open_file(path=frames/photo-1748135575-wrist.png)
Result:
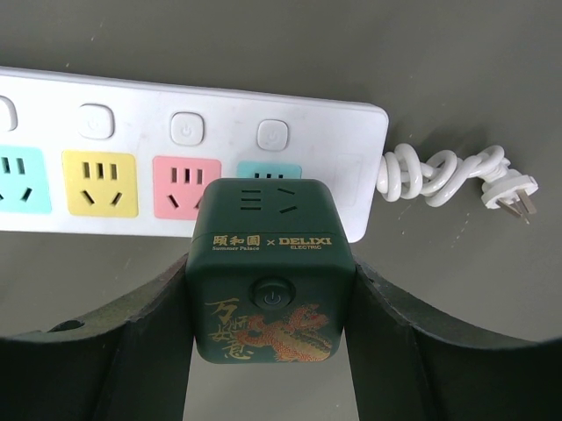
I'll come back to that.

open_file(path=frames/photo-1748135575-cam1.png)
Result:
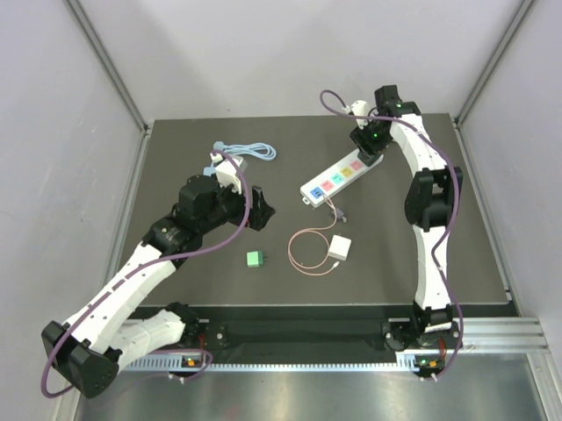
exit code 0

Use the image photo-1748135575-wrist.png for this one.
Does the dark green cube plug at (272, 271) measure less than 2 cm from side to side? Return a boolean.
False
